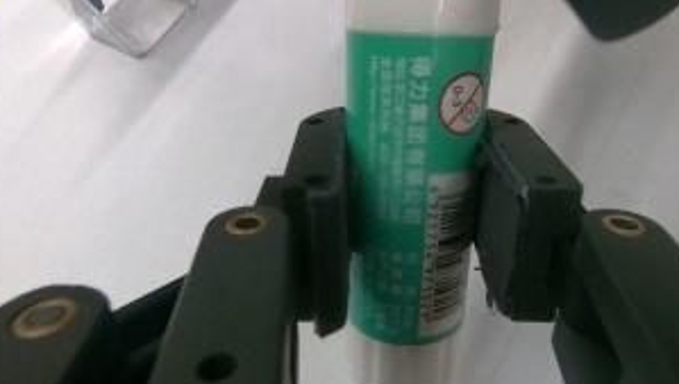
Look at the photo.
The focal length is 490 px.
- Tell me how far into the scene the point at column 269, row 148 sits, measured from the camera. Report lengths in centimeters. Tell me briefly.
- Depth: 21.2 cm.
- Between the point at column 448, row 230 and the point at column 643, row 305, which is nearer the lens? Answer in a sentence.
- The point at column 643, row 305 sits closer.
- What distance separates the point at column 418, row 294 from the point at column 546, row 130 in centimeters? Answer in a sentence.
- It comes to 10.3 cm.
